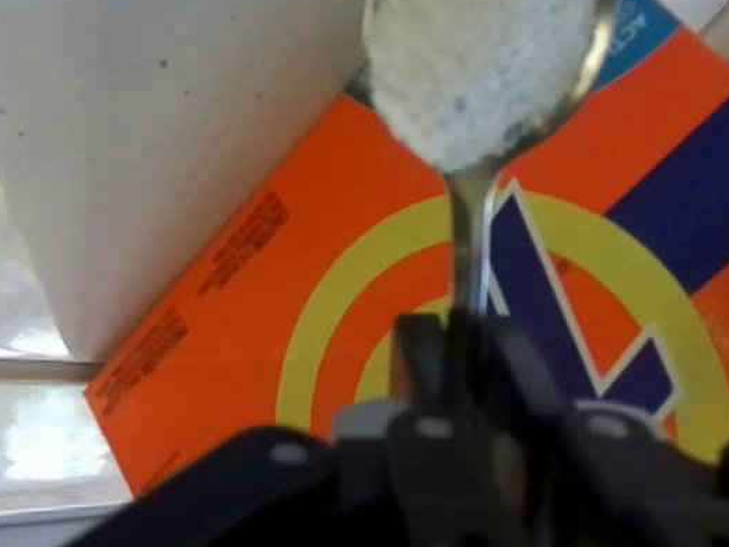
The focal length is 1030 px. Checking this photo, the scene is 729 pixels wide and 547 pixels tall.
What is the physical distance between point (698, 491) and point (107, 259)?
0.237 m

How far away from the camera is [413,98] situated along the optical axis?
0.153 m

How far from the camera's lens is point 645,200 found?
25.6cm

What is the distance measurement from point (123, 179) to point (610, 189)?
134mm

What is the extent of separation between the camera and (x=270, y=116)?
0.995 feet

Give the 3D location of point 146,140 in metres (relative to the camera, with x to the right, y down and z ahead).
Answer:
(-0.061, -0.037, 0.283)

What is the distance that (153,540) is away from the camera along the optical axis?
102mm

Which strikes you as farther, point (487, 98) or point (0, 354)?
point (0, 354)

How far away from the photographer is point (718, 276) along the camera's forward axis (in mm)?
244

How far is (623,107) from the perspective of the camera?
0.262 m

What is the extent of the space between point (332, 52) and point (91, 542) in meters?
0.216

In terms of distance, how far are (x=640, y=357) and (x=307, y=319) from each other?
0.334 ft

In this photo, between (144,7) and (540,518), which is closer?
(540,518)

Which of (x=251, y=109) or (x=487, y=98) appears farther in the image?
(x=251, y=109)

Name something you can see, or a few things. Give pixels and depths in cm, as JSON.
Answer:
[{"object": "metal spoon", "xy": [473, 225], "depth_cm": 16.1}]

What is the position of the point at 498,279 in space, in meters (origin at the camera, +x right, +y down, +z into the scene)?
(0.035, 0.001, 0.276)

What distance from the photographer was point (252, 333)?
322 mm

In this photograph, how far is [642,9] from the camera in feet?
0.859
